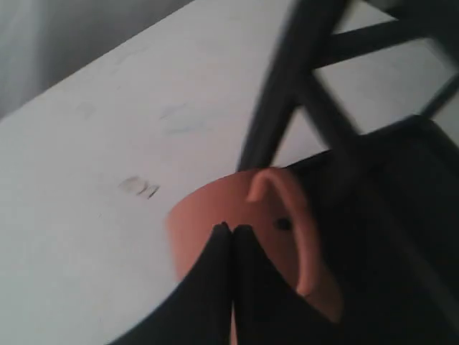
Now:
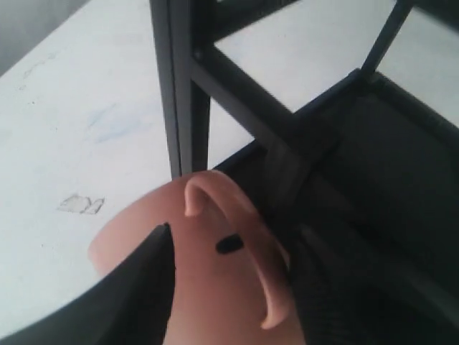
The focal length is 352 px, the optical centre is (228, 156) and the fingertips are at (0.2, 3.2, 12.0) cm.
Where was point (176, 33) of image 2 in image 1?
[295, 56]
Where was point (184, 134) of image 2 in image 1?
[264, 137]
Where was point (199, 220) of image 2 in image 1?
[258, 205]
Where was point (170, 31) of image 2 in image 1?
[289, 54]
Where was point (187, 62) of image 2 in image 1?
[293, 80]
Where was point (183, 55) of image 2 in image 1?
[292, 73]
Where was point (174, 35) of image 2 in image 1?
[292, 57]
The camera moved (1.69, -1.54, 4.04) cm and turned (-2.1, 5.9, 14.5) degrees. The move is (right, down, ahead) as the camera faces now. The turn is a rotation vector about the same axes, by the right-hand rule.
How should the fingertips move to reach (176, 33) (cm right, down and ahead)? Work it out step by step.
Same point in image 1: (295, 56)
Lens distortion: small
Corrected for the turn = (295, 56) rotated by (2.1, -5.9, -14.5) degrees = (230, 34)
Disparity in x = 230 - 176 = 54 px
Pixels from centre = 230 - 228 = 2 px
Depth = (focal length · move right - pixels from centre · move ahead) / disparity = (352 · 1.69 - 2 · 4.04) / 54 = (594.88 - 8.08) / 54 = 586.8 / 54 = 10.9 cm
Right of the camera = (x - centre x) · depth / focal length = (176 - 228) · 10.9 / 352 = -1.6 cm
Down from the camera = (y - centre y) · depth / focal length = (33 - 156) · 10.9 / 352 = -3.8 cm
From the fingertips = (right, down, depth) - fingertips = (-1.6, -3.8, 10.9) - (0.2, 3.2, 12.0) = (-1.8, -7.0, -1.1) cm
Would the fingertips close on that exact spot? no
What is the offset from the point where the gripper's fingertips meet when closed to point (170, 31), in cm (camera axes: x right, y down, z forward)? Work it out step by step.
Same point in image 1: (289, 54)
Lens distortion: small
Corrected for the turn = (289, 54) rotated by (2.1, -5.9, -14.5) degrees = (224, 33)
Disparity in x = 224 - 170 = 54 px
Pixels from centre = 224 - 228 = -4 px
Depth = (focal length · move right - pixels from centre · move ahead) / disparity = (352 · 1.69 - (-4) · 4.04) / 54 = (594.88 - (-16.16)) / 54 = 611.04 / 54 = 11.3 cm
Right of the camera = (x - centre x) · depth / focal length = (170 - 228) · 11.3 / 352 = -1.9 cm
Down from the camera = (y - centre y) · depth / focal length = (31 - 156) · 11.3 / 352 = -4.0 cm
From the fingertips = (right, down, depth) - fingertips = (-1.9, -4.0, 11.3) - (0.2, 3.2, 12.0) = (-2.1, -7.2, -0.7) cm
Would the fingertips close on that exact spot? no
